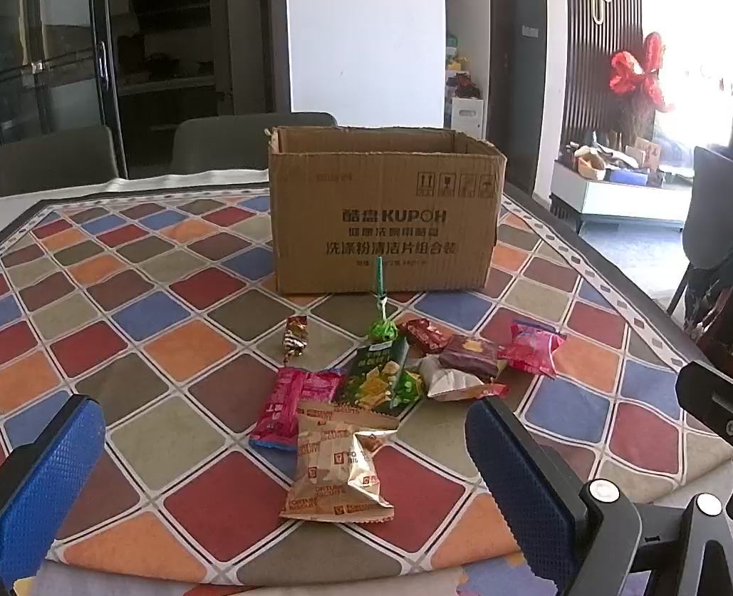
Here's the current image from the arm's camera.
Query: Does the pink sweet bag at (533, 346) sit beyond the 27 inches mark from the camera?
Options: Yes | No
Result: No
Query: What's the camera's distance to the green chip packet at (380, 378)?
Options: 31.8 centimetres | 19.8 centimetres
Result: 31.8 centimetres
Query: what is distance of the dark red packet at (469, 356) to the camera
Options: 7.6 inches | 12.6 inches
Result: 12.6 inches
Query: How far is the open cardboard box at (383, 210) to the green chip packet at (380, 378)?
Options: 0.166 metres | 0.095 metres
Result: 0.166 metres
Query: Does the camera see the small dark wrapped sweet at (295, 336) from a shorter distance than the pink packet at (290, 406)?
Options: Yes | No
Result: No
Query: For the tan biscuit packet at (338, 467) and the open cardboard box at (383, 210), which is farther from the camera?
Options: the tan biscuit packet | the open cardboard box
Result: the open cardboard box
